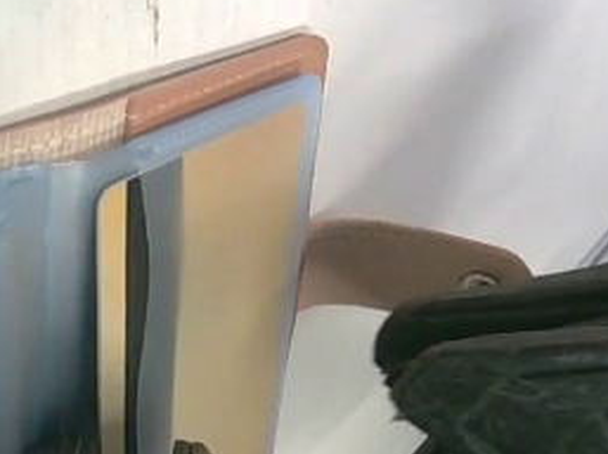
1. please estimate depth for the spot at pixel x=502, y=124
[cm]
30.3 cm
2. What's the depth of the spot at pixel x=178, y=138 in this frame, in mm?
136 mm
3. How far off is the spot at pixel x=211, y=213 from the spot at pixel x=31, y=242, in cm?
4.2 cm
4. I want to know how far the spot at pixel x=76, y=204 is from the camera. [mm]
122 mm
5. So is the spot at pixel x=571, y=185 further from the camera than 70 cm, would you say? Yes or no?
no
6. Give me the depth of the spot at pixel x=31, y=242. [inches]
4.5 in
